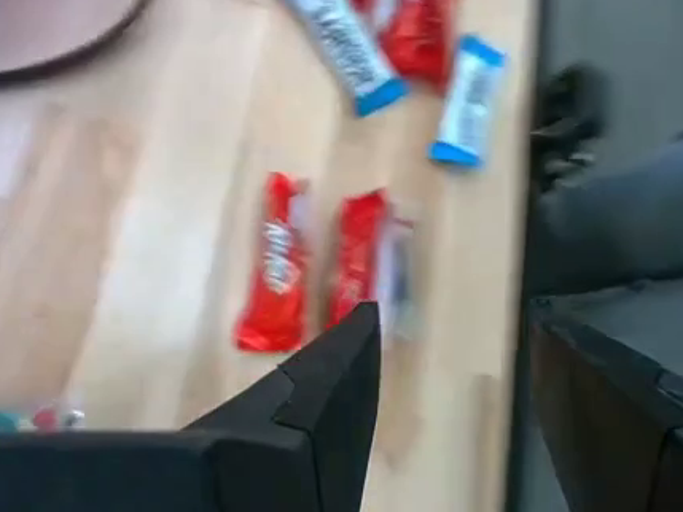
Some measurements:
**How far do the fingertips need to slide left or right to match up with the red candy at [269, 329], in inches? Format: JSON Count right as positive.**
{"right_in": -3.0}

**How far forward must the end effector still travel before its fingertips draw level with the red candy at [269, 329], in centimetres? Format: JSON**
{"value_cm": 12.2}

